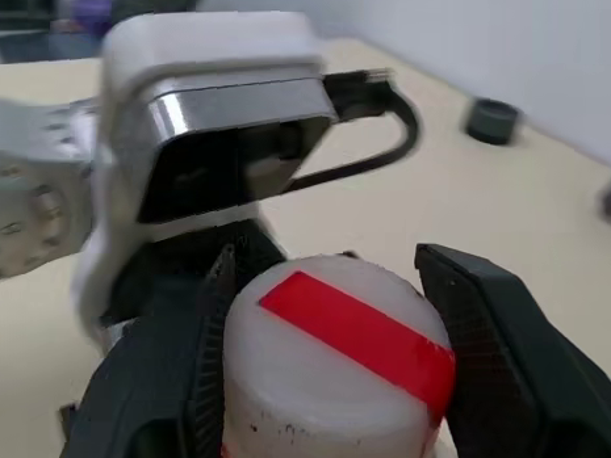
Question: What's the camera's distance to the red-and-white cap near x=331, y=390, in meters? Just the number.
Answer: 0.078

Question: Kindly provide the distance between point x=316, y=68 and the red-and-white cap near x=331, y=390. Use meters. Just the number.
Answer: 0.074

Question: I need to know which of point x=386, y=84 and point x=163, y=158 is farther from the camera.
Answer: point x=386, y=84

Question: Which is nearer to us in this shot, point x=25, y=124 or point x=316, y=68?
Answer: point x=316, y=68

